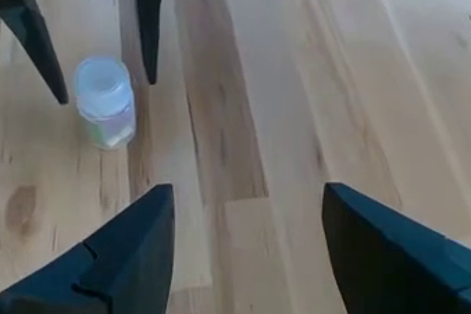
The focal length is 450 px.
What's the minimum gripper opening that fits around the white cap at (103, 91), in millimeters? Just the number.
31

